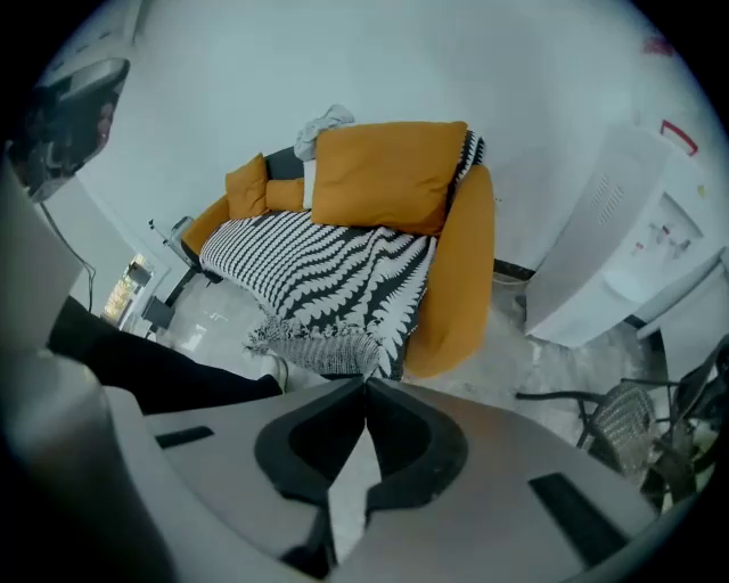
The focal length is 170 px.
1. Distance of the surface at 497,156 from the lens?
Looks like 407 mm.
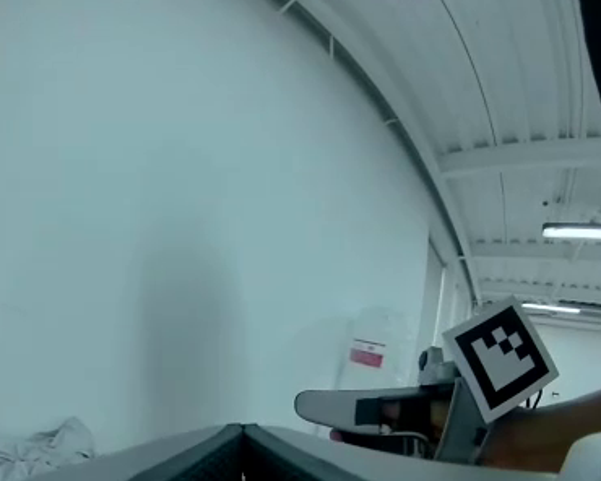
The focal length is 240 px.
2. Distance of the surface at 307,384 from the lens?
Looks like 905 mm.
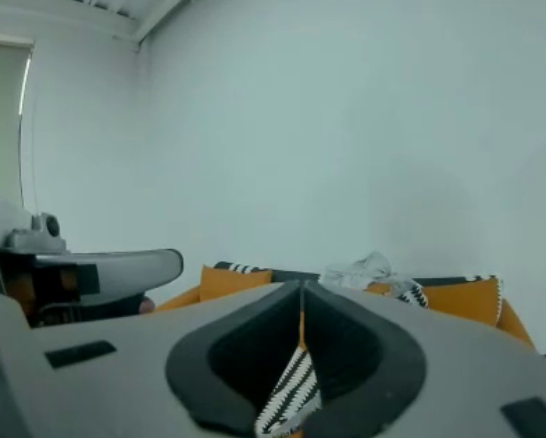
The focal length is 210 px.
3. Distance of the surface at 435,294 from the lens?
Looks like 638 mm.
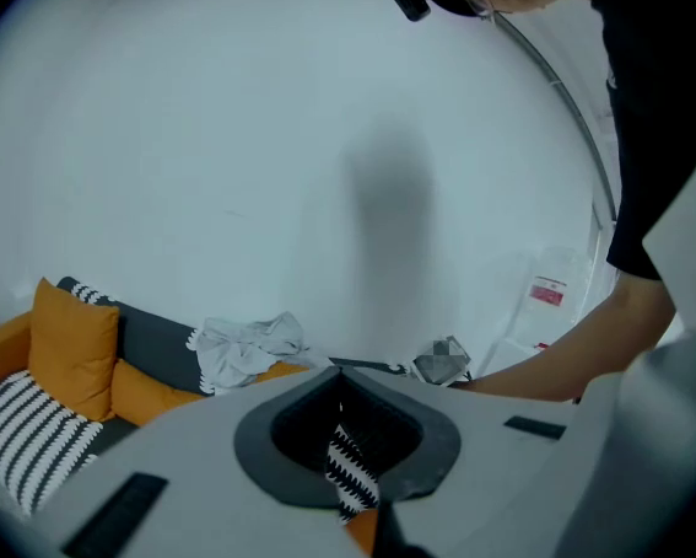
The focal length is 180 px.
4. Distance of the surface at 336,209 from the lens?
Looks like 488 mm.
